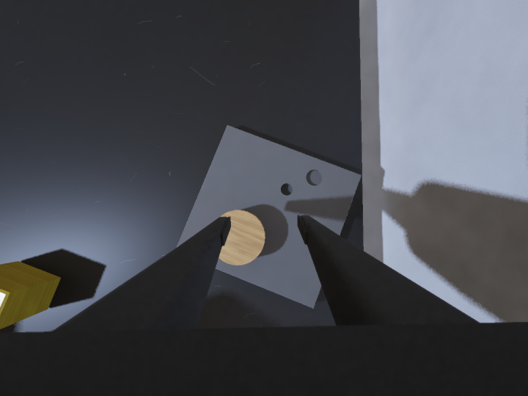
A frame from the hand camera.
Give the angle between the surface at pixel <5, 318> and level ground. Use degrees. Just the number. 90
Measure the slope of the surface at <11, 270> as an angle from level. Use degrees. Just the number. 90
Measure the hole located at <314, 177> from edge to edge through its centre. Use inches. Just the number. 0.5
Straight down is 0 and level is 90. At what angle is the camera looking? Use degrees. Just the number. 5
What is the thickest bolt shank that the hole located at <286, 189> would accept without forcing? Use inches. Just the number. 0.4
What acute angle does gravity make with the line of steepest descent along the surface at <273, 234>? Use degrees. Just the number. 90
